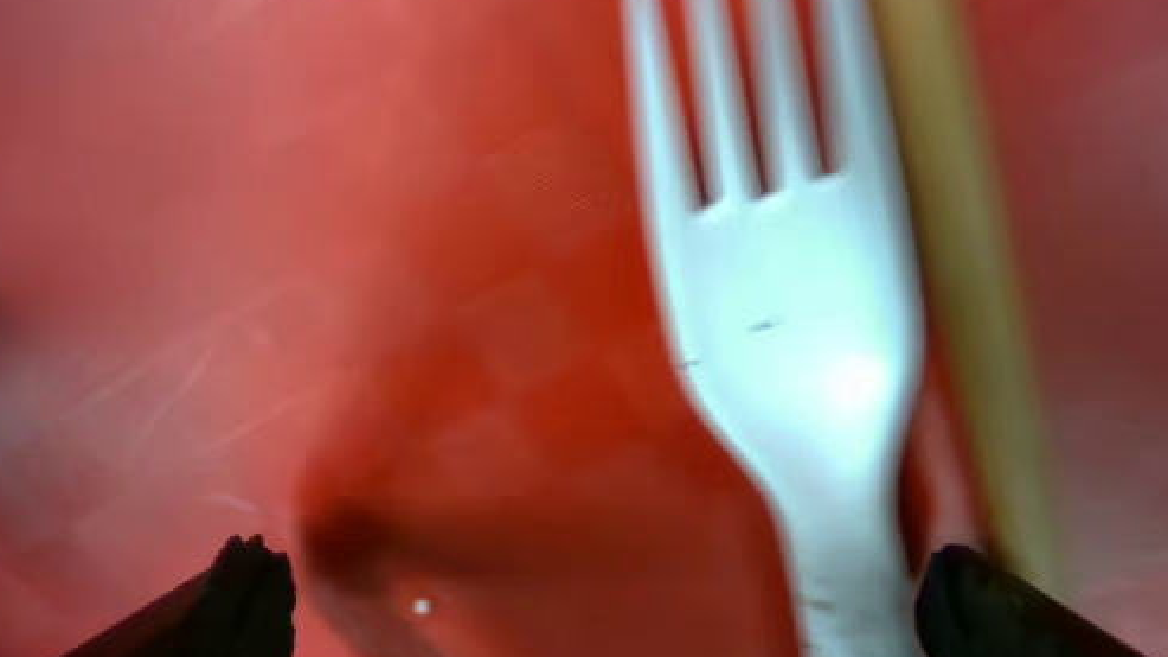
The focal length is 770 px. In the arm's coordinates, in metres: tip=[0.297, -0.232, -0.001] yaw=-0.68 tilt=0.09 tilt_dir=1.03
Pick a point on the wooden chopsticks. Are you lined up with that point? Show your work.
Wooden chopsticks: at (946, 198)
Going straight down, the gripper lands at: (604, 557)
Gap right in the image ~ 0.036 m
Gap up in the image ~ 0.048 m
Image right, in the arm's axes = (cos(yaw), sin(yaw)) = (cos(-0.68), sin(-0.68)) = (0.778, -0.629)
Image up, in the arm's axes = (-sin(yaw), cos(yaw)) = (0.629, 0.778)
Move = gap right * image right + gap up * image up = 0.036 * (0.778, -0.629) + 0.048 * (0.629, 0.778) = (0.058, 0.015) m
New position = tip + move = (0.297, -0.232) + (0.058, 0.015) = (0.355, -0.217) m
Distance to move = sqrt(0.058**2 + 0.015**2) = 0.060 m
Lined up (within 0.02 m)? 0.060 >= 0.02, so no
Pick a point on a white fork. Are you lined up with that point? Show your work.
White fork: at (801, 340)
Going straight down, the gripper lands at: (604, 557)
Gap right in the image ~ 0.021 m
Gap up in the image ~ 0.034 m
Image right, in the arm's axes = (cos(yaw), sin(yaw)) = (cos(-0.68), sin(-0.68)) = (0.778, -0.629)
Image up, in the arm's axes = (-sin(yaw), cos(yaw)) = (0.629, 0.778)
Move = gap right * image right + gap up * image up = 0.021 * (0.778, -0.629) + 0.034 * (0.629, 0.778) = (0.038, 0.013) m
New position = tip + move = (0.297, -0.232) + (0.038, 0.013) = (0.335, -0.219) m
Distance to move = sqrt(0.038**2 + 0.013**2) = 0.040 m
Lined up (within 0.02 m)? 0.040 >= 0.02, so no
